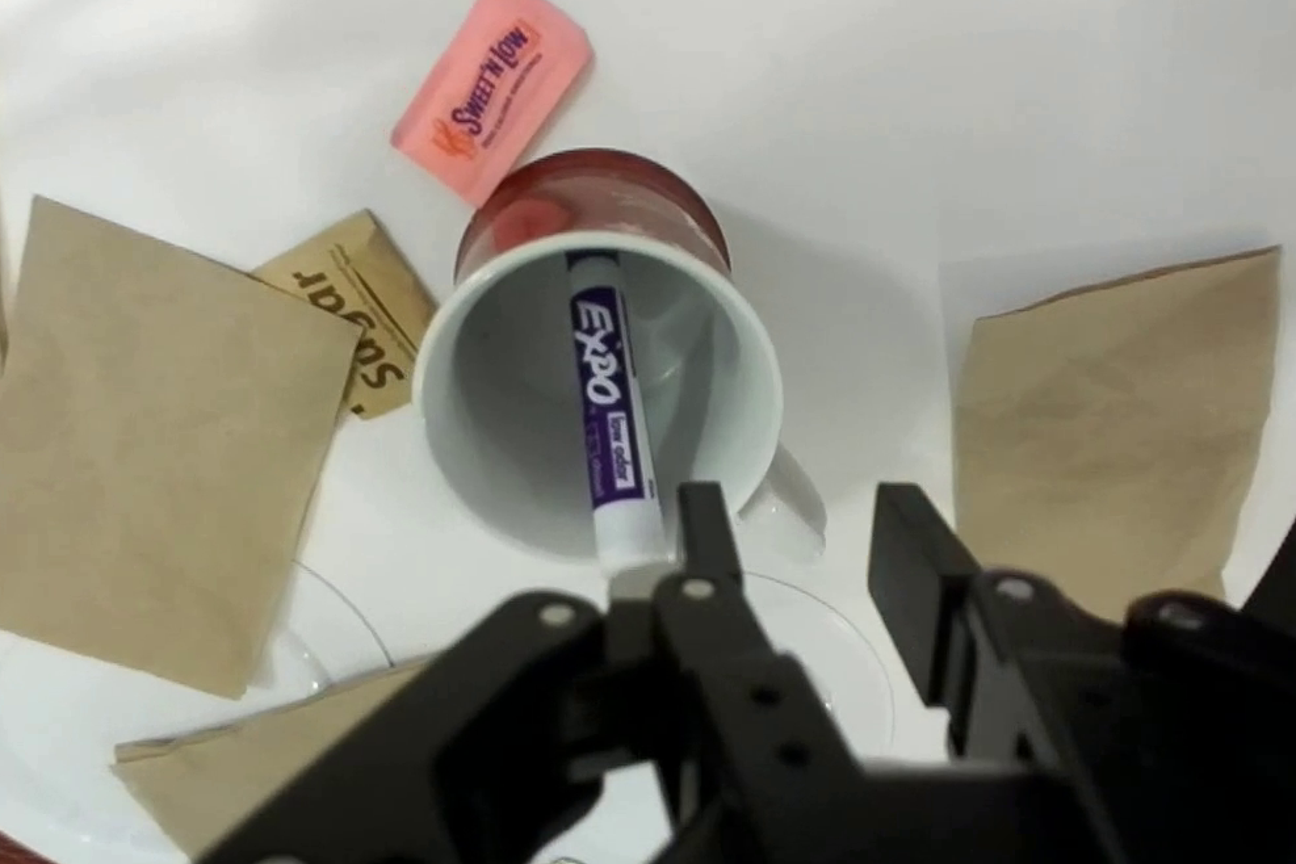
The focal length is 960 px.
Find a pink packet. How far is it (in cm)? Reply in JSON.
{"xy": [514, 61], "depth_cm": 27.7}
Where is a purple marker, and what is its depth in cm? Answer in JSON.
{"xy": [630, 536], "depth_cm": 25.3}
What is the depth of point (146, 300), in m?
0.313
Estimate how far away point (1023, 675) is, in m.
0.100
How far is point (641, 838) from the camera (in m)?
0.444
